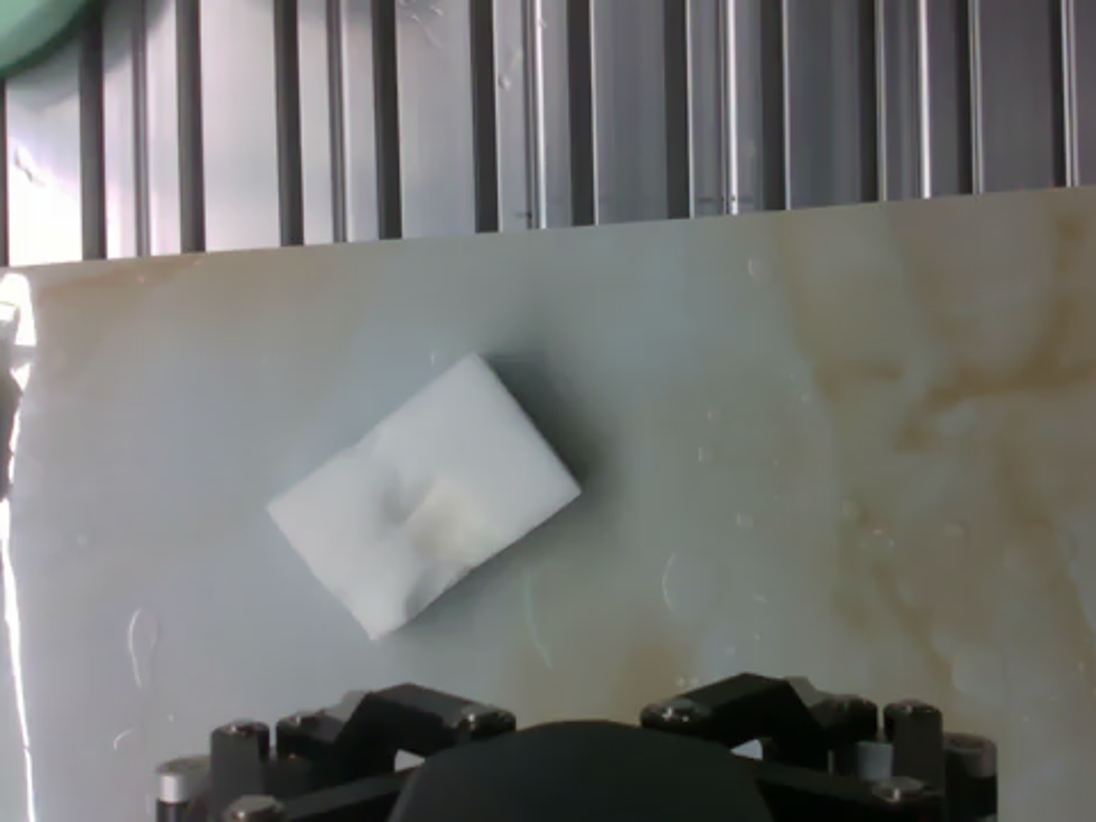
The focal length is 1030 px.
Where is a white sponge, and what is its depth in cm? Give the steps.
Pixel: (448, 482)
Edges: (320, 576), (529, 421)
Apparent size = √((529 - 320)² + (576 - 421)²) = 260 px
Physical size ≈ 10.0 cm
Depth = focal length × physical size / apparent size = 1030 × 10.0 / 260 = 39.6 cm
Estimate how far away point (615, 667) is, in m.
0.424
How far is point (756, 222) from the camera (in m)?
0.426
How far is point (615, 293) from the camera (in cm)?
42.5
